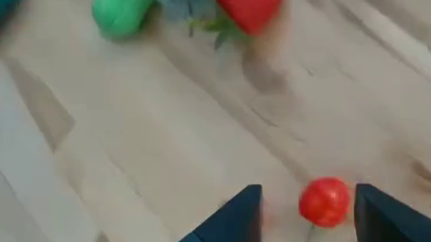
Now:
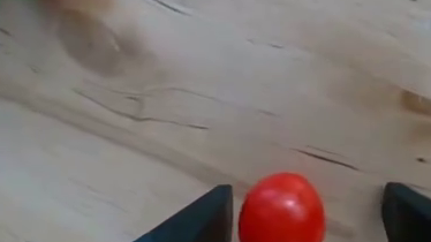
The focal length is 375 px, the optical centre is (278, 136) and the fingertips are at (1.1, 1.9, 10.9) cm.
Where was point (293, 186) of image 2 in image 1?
[337, 185]
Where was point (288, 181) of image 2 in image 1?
[335, 182]
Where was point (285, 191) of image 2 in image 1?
[332, 187]
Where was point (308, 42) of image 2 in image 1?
[377, 118]
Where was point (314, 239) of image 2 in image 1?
[341, 216]
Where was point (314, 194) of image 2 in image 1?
[346, 193]
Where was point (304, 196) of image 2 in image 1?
[341, 192]
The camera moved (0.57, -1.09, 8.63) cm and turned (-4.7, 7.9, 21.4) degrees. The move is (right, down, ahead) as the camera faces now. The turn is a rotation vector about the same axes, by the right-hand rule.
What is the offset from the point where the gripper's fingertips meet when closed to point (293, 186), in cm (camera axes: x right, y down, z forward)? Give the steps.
Match in image 1: (337, 185)
Lens distortion: small
Corrected for the turn = (337, 185) rotated by (4.7, -7.9, -21.4) degrees = (294, 139)
Parallax in y = 139 − 186 = -47 px
Pixels from centre = 139 − 136 = 3 px
Depth = (focal length × move down − pixels from centre × move ahead) / parallax = (375 × (-1.09) − 3 × 8.63) / (-47) = (-408.75 − 25.89) / (-47) = -434.64 / (-47) = 9.2 cm
Right of the camera = (x − centre x) × depth / focal length = (293 − 278) × 9.2 / 375 = 0.4 cm
Down from the camera = (y − centre y) × depth / focal length = (186 − 136) × 9.2 / 375 = 1.2 cm
From the fingertips = (right, down, depth) − fingertips = (0.4, 1.2, 9.2) − (1.1, 1.9, 10.9) = (-0.7, -0.7, -1.7) cm
Is that point where the fingertips would close? maybe
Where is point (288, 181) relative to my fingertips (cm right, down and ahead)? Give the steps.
Match in image 1: (335, 182)
Lens distortion: small
Corrected for the turn = (335, 182) rotated by (4.7, -7.9, -21.4) degrees = (291, 137)
Parallax in y = 137 − 181 = -44 px
Pixels from centre = 137 − 136 = 1 px
Depth = (focal length × move down − pixels from centre × move ahead) / parallax = (375 × (-1.09) − 1 × 8.63) / (-44) = (-408.75 − 8.63) / (-44) = -417.38 / (-44) = 9.5 cm
Right of the camera = (x − centre x) × depth / focal length = (288 − 278) × 9.5 / 375 = 0.3 cm
Down from the camera = (y − centre y) × depth / focal length = (181 − 136) × 9.5 / 375 = 1.1 cm
From the fingertips = (right, down, depth) − fingertips = (0.3, 1.1, 9.5) − (1.1, 1.9, 10.9) = (-0.8, -0.8, -1.4) cm
Is that point where the fingertips would close? maybe
